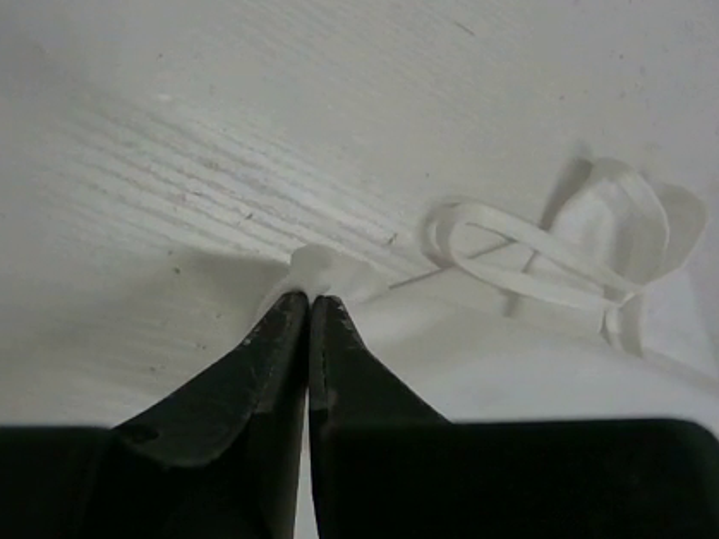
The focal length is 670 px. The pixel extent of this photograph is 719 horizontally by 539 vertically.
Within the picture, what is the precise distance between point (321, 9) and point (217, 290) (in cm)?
10.0

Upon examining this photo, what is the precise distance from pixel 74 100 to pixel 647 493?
18.2 centimetres

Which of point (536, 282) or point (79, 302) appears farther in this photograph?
point (536, 282)

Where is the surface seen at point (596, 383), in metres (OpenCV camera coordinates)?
(0.103, 0.049, 0.299)

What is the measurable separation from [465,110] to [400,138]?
33 millimetres

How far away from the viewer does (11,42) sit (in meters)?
0.17

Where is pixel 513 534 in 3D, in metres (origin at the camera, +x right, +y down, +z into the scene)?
(0.007, 0.012, 0.032)

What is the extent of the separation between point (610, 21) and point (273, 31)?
0.17 metres

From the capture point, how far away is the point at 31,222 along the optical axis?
6.86 inches

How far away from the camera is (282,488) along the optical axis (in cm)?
9.6

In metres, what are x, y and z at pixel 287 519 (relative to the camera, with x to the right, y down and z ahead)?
(-0.011, 0.039, 0.107)

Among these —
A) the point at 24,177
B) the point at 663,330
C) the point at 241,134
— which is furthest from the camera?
the point at 663,330

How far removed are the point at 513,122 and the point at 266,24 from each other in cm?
11.1

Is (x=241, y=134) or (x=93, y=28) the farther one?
(x=241, y=134)

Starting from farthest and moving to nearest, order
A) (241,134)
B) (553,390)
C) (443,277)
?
1. (553,390)
2. (443,277)
3. (241,134)

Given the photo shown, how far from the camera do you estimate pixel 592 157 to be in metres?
0.30

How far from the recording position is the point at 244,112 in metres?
0.21

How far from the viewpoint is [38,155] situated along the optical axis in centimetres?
17.4

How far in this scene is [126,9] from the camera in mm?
184

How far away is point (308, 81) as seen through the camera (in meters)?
0.22

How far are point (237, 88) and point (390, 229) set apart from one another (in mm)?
73

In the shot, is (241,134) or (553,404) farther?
(553,404)

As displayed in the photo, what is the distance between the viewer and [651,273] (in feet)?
1.04
